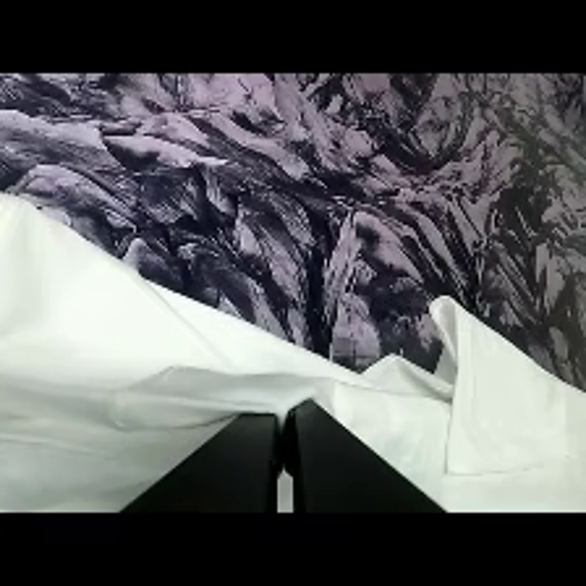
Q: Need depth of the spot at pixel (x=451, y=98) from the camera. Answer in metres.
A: ~0.621 m
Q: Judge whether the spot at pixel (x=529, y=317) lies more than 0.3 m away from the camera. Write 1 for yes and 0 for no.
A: 1
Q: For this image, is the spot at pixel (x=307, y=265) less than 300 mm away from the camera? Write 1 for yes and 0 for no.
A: 0
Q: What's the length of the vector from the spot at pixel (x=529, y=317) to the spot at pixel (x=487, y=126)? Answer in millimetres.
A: ~202 mm
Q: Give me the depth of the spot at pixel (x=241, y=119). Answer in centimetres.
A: ~47.1 cm
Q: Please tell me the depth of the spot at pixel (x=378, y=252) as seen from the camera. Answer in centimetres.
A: ~51.4 cm
